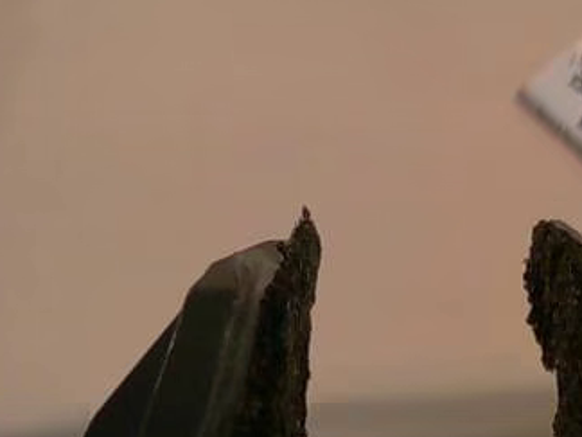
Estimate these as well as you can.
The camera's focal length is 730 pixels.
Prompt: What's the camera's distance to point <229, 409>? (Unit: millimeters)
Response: about 66 mm

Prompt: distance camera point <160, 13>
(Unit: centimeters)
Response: about 44.5 cm

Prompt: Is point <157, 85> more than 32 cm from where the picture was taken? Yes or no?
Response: yes

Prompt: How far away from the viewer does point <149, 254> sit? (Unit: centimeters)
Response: about 38.1 cm

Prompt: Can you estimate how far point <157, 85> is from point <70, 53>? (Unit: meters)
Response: about 0.059 m

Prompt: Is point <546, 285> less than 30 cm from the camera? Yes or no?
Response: yes

